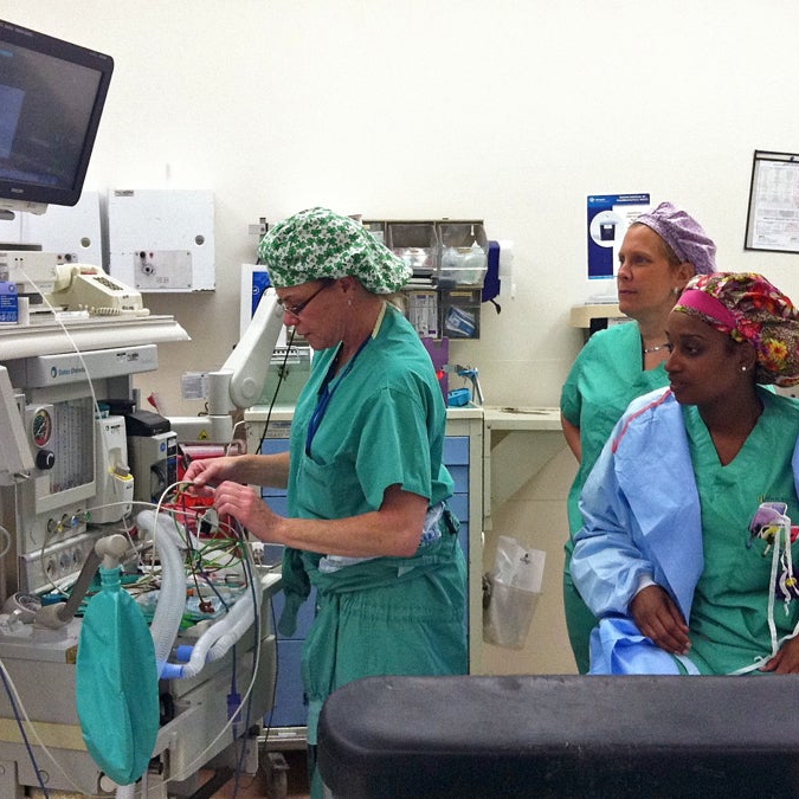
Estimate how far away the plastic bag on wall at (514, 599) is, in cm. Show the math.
Edge pixels: (525, 546), (494, 646)
Actual size: about 35.9 cm
Apparent size = sqrt((525 - 494)^2 + (646 - 546)^2) = 105 px
Focal length: about 1100 px
Distance from the camera = focal length * actual size / apparent size = 1100 * 35.9 / 105 = 376.1 cm
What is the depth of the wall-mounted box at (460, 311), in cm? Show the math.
Edge pixels: (460, 290), (460, 339)
Actual size: about 16.2 cm
Apparent size = 339 - 290 = 49 px
Distance from the camera = focal length * actual size / apparent size = 1100 * 16.2 / 49 = 363.7 cm
